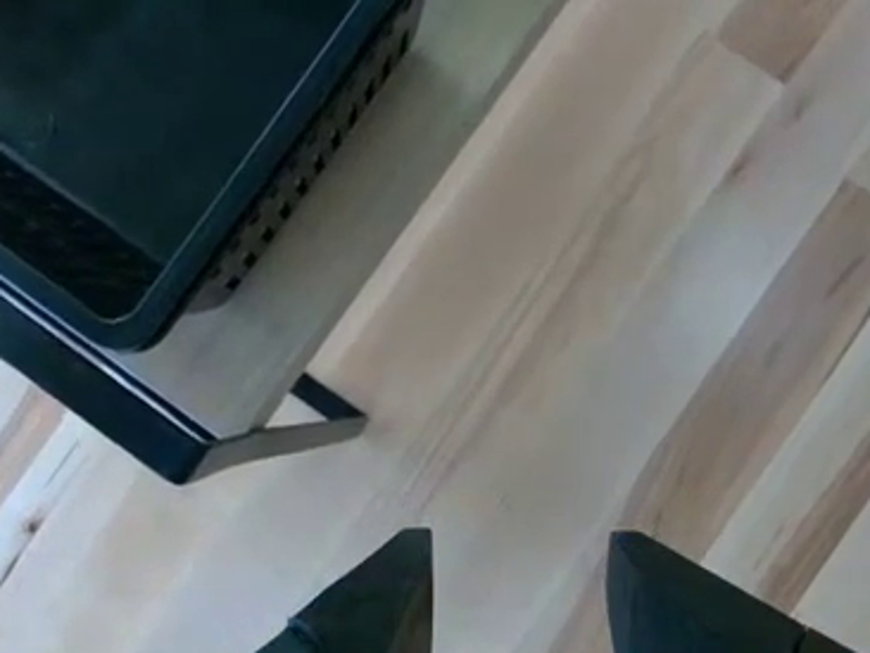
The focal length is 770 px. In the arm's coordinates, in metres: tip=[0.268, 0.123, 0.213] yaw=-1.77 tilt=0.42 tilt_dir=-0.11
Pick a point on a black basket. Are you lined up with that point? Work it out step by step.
Black basket: pixel (117, 250)
Spot straight below the gripper: (511, 512)
Gap right in the picture ≈ -0.091 m
Gap up in the picture ≈ 0.065 m
Picture right, in the arm's axes = (cos(yaw), sin(yaw)) = (cos(-1.77), sin(-1.77)) = (-0.198, -0.980)
Picture up, in the arm's axes = (-sin(yaw), cos(yaw)) = (0.980, -0.198)
Move = gap right · picture right + gap up · picture up = -0.091 · (-0.198, -0.980) + 0.065 · (0.980, -0.198) = (0.082, 0.076) m
Goal = tip + move = (0.268, 0.123) + (0.082, 0.076) = (0.350, 0.199) m
Distance to move = √(0.082² + 0.076²) = 0.112 m
Lined up (within 0.02 m)? 0.112 ≥ 0.02, so no
